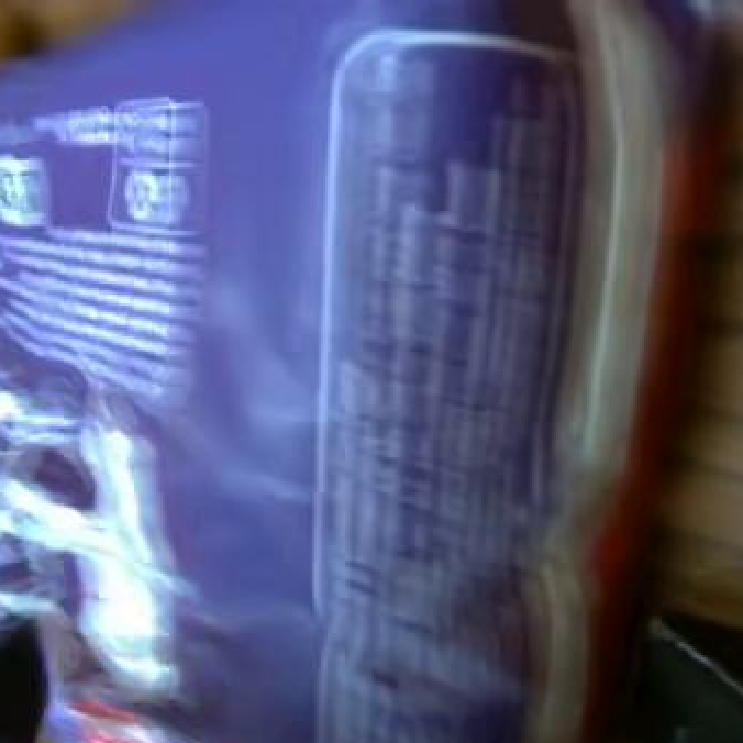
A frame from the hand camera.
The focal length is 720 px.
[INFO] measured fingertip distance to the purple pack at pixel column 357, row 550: 1.5 cm.
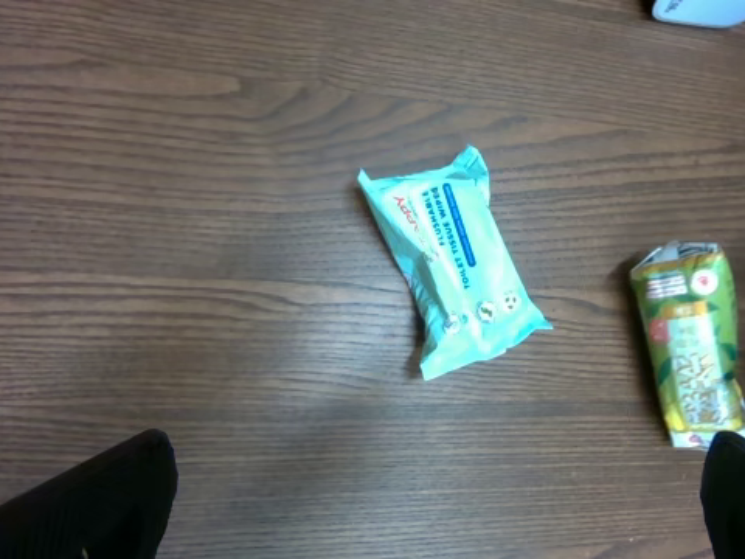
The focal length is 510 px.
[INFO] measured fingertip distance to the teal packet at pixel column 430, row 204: 20.6 cm.
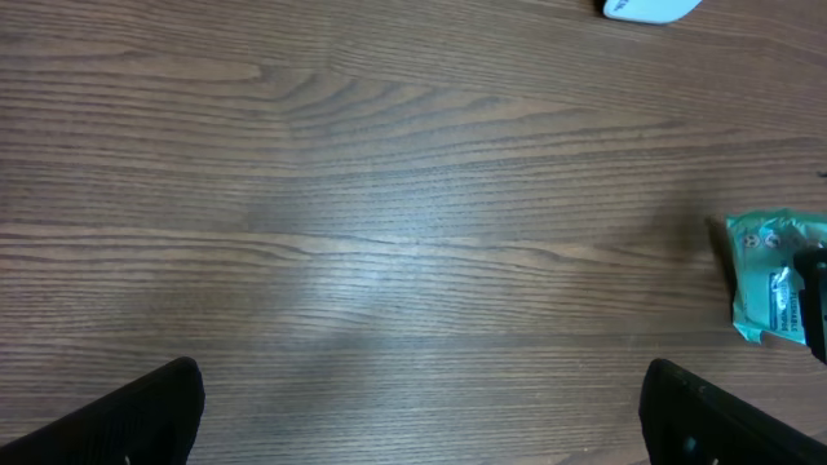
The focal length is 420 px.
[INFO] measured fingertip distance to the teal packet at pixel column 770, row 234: 35.2 cm.
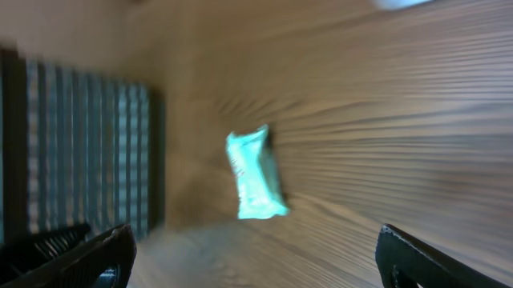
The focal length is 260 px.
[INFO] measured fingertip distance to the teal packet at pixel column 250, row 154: 25.4 cm.
